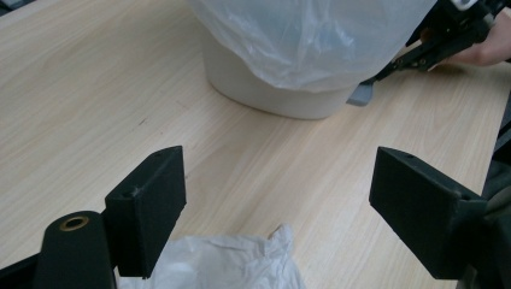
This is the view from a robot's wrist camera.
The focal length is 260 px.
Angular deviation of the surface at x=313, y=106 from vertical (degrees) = 4
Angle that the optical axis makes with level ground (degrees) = 61
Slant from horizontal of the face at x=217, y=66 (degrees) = 89
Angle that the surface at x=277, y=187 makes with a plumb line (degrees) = 90
